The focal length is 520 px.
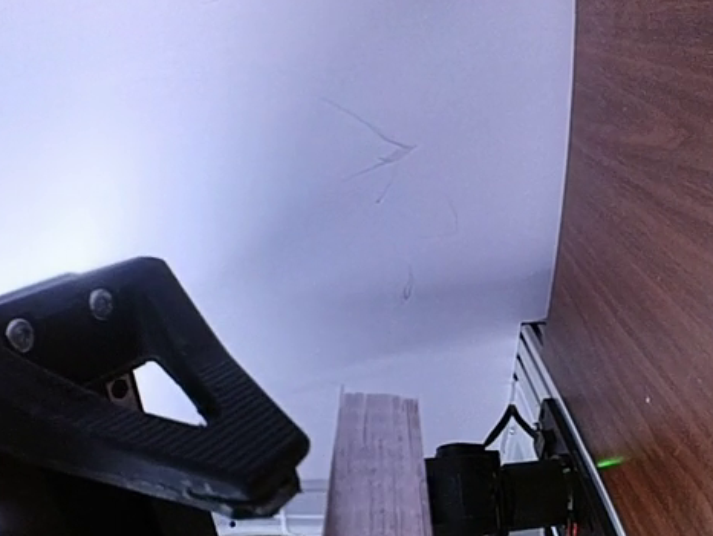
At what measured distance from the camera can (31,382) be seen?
0.257 feet

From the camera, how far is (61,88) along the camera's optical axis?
18.52 inches

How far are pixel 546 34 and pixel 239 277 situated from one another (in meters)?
0.41

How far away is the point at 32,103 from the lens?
475mm

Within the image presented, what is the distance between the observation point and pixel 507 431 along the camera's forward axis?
617 mm

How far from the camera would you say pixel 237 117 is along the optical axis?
1.619 feet

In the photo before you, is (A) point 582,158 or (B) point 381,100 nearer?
(A) point 582,158

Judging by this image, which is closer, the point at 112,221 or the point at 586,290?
the point at 586,290

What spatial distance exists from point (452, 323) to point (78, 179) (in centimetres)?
45.5

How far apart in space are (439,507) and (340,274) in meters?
0.27

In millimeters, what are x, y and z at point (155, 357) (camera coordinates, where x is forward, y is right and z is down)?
(114, -47, 20)

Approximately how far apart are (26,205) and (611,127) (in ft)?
1.99

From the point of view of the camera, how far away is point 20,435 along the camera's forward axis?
0.08 metres

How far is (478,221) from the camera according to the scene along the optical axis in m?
0.53

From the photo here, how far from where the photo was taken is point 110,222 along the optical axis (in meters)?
0.54

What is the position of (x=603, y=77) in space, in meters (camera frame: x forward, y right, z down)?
(0.352, 0.188, -0.149)

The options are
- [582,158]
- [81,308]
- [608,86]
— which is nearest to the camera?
[81,308]

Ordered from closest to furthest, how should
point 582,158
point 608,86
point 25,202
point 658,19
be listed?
point 658,19
point 608,86
point 582,158
point 25,202

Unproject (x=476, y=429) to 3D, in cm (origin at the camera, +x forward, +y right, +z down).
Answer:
(65.8, 16.1, 21.5)

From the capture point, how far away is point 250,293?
57.5 centimetres

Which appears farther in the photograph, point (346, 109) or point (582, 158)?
point (346, 109)

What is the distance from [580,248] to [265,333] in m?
0.36
